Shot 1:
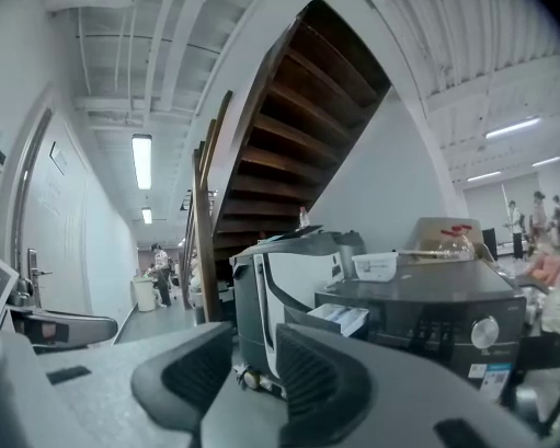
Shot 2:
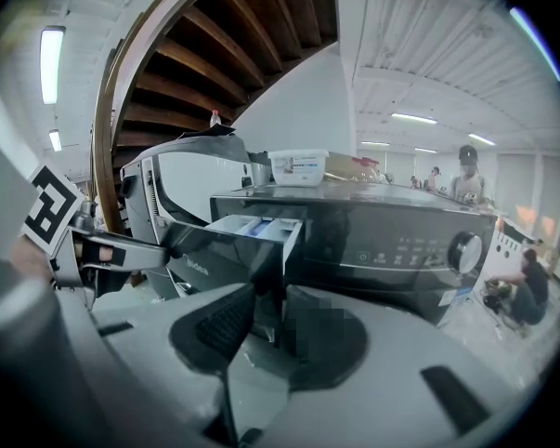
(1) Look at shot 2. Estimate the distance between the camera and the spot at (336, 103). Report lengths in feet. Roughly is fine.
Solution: 4
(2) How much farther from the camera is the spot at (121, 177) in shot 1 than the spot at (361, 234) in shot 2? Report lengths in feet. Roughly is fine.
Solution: 6
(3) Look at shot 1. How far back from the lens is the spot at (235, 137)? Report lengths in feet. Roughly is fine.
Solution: 4
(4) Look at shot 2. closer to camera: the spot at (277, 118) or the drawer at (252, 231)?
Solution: drawer at (252, 231)
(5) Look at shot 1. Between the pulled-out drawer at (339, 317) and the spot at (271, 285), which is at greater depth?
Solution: spot at (271, 285)
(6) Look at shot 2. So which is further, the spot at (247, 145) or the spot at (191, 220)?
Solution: spot at (247, 145)
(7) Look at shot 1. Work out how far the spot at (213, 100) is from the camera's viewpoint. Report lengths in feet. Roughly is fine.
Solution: 4
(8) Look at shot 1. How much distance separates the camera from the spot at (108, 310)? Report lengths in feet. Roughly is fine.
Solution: 5
